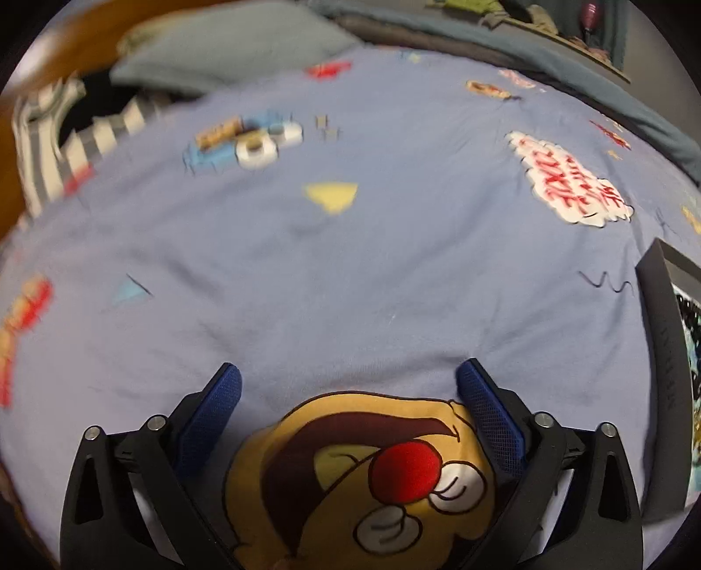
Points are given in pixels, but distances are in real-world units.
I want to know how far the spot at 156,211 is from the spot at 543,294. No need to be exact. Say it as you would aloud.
Two hundred sixty millimetres.
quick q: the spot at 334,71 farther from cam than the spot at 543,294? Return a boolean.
True
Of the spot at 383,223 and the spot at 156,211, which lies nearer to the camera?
The spot at 383,223.
